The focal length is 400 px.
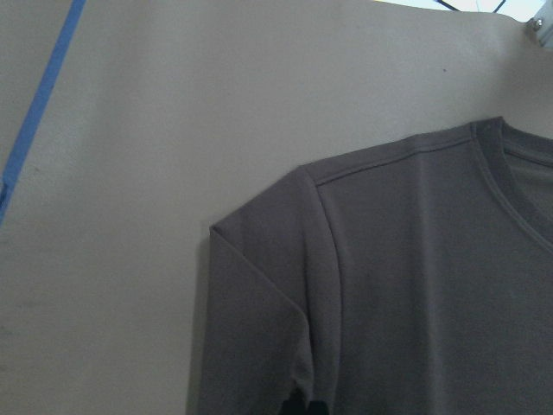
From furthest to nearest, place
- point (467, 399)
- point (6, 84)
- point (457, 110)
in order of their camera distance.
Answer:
point (457, 110)
point (6, 84)
point (467, 399)

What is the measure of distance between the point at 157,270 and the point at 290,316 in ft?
0.262

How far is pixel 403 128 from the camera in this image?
11.39 inches

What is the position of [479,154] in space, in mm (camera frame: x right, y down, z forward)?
(144, -40, 286)

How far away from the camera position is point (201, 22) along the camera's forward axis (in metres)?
0.308

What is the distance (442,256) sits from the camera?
0.252 m

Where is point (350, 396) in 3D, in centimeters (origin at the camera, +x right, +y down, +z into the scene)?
(3.9, 9.9, 21.2)

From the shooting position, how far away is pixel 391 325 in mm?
230

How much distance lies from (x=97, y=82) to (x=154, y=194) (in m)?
0.096

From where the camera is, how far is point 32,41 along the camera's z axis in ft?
0.932

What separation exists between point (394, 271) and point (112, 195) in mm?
177

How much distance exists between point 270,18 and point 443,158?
6.77 inches

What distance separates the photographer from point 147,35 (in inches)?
11.70

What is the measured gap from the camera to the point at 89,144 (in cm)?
25.6

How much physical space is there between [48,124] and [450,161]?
0.887ft

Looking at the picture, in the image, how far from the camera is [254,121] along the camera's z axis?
0.910ft

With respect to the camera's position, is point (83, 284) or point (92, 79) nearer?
point (83, 284)

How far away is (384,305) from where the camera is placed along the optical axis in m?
0.235

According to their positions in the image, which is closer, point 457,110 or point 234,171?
point 234,171

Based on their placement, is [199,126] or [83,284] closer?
[83,284]

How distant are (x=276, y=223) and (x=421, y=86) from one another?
0.162m

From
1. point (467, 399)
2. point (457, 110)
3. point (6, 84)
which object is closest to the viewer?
point (467, 399)

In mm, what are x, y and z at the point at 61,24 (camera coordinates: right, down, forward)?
(-157, -136, 293)
